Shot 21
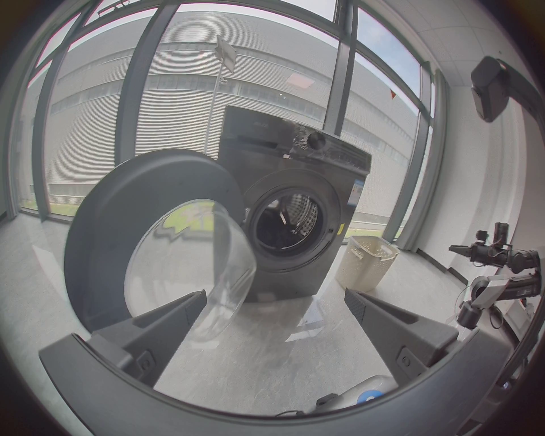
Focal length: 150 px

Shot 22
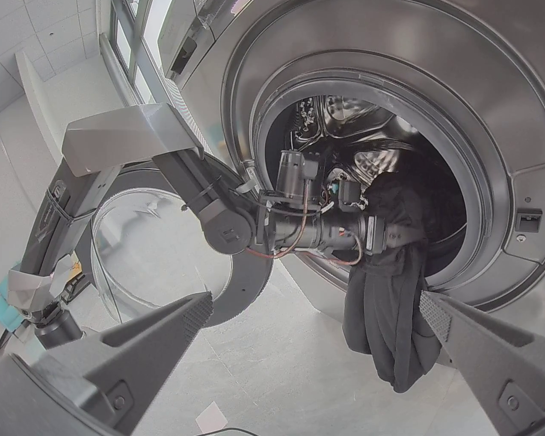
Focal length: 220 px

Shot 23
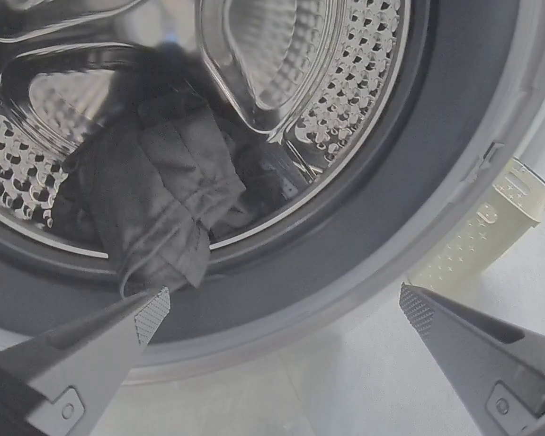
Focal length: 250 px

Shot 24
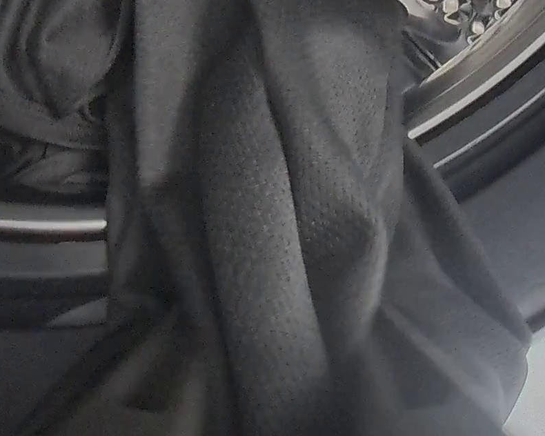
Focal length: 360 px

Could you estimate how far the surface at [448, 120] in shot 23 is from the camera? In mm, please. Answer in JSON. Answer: {"result_mm": 110}
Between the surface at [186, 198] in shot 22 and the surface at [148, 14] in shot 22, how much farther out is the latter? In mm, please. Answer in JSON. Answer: {"result_mm": 1239}
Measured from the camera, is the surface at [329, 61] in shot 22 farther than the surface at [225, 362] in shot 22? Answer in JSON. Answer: {"result": false}
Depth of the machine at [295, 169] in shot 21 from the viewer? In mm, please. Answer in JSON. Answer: {"result_mm": 468}
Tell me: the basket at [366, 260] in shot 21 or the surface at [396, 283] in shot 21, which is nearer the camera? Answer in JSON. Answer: {"result": "basket at [366, 260] in shot 21"}
